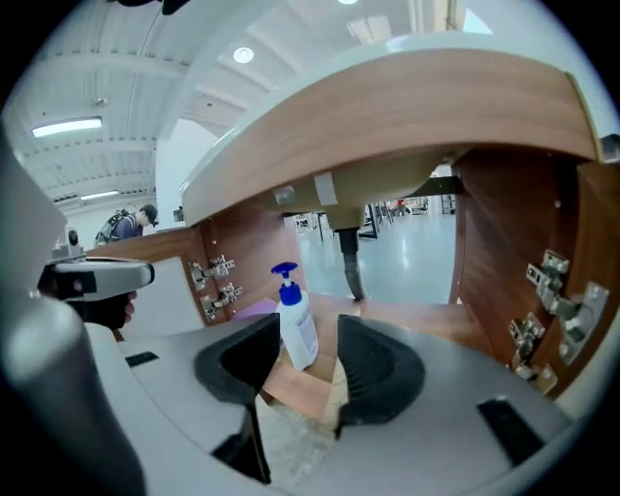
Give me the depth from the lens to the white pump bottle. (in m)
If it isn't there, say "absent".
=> approx. 0.179 m
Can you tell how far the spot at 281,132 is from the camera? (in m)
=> approx. 0.100 m
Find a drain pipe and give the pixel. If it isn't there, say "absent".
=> 351,257
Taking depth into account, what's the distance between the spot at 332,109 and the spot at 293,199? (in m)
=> approx. 0.159 m
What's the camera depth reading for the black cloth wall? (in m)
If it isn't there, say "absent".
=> absent
